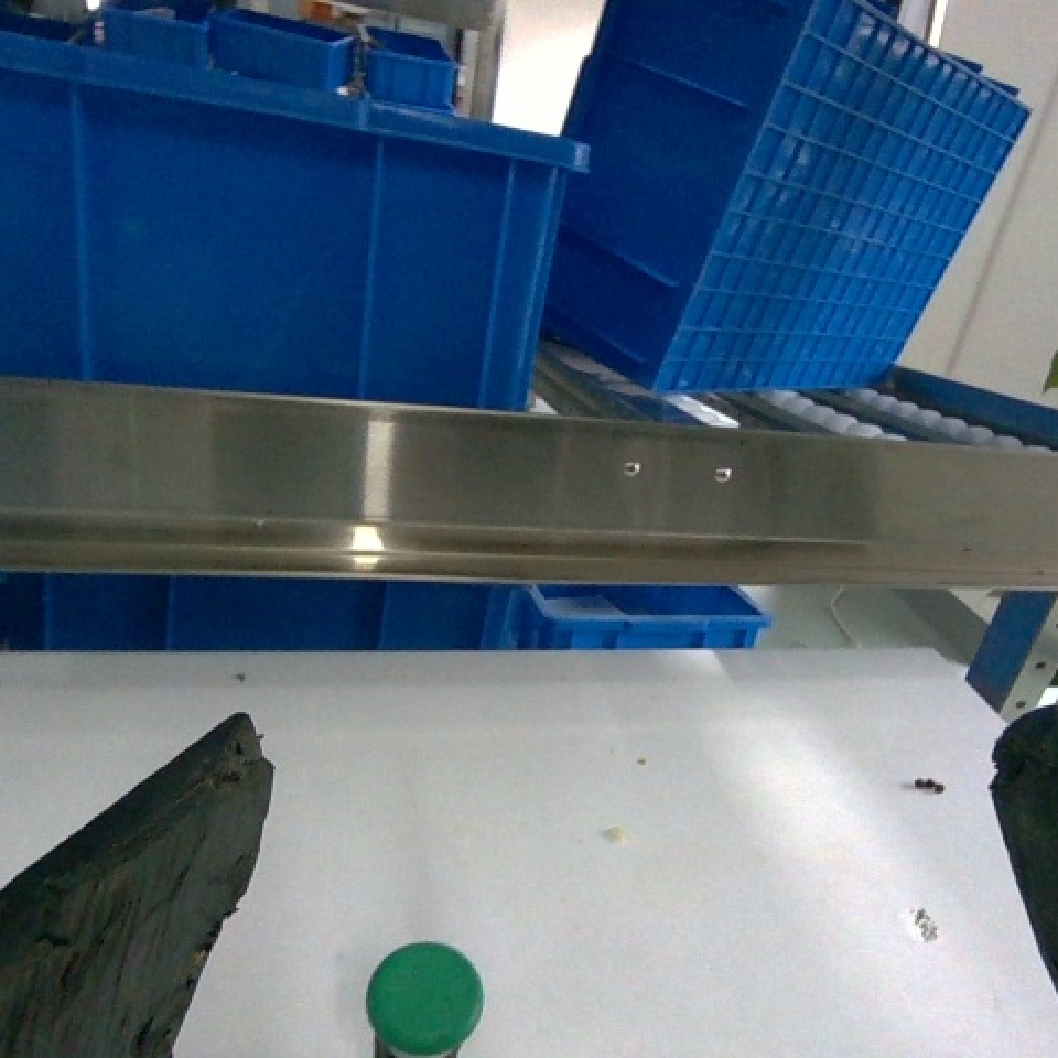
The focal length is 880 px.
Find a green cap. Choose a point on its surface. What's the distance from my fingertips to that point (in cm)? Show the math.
Where the fingertips would meet: pixel (627, 744), depth ≈ 10.1 cm
Green cap: pixel (426, 990), depth ≈ 28.6 cm
Forward = object depth - fingertip depth = 28.6 - 10.1 = 18.5 cm
Right of the fingertips ≈ -4.9 cm
Down from the fingertips ≈ 12.3 cm
Straight-line distance = sqrt(forward^2 + right^2 + down^2) = sqrt(18.5^2 + (-4.9)^2 + 12.3^2) = 22.7 cm
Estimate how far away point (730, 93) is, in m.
0.62
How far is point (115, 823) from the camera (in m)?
0.08
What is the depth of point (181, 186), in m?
0.41
